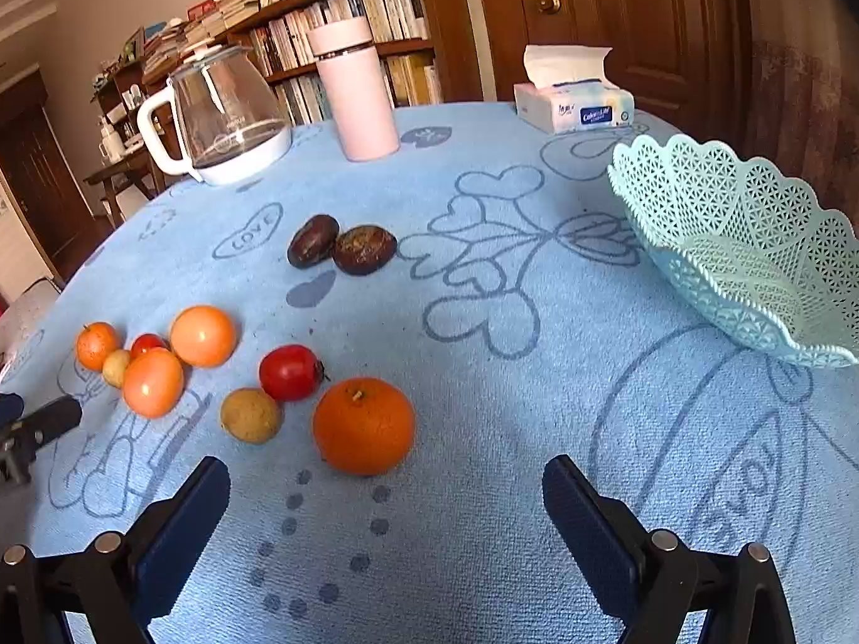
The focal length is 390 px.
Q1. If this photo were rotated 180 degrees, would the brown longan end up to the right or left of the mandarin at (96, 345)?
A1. left

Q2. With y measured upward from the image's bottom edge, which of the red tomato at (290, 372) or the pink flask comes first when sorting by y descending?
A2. the pink flask

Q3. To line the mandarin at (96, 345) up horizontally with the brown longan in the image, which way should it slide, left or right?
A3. right

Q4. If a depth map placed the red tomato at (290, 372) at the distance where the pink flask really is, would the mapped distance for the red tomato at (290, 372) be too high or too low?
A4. too high

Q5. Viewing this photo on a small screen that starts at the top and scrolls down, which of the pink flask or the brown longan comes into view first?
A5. the pink flask

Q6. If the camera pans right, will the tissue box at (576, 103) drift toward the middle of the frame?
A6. yes

